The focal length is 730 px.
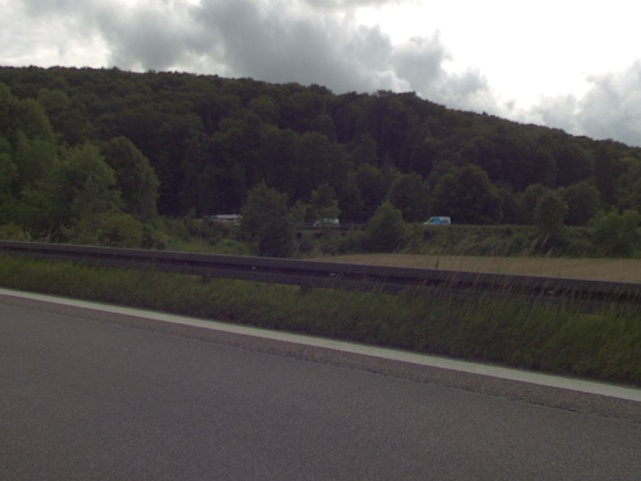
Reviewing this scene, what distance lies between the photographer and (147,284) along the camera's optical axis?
404 inches

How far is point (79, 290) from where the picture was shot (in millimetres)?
11093

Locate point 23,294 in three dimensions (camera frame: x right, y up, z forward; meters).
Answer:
(-4.57, -0.80, 11.32)

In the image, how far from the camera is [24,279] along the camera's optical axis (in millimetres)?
12200

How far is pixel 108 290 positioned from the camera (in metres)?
10.7

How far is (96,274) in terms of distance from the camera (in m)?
11.2

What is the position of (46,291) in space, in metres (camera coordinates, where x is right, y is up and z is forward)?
(-4.33, -0.77, 11.59)

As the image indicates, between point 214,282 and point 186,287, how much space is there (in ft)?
1.50

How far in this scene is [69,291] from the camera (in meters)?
11.2

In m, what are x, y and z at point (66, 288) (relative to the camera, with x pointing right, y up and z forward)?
(-3.93, -0.70, 11.39)

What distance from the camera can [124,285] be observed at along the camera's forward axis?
34.3 feet

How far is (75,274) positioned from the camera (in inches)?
449

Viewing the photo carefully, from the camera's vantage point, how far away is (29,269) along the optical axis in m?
12.3
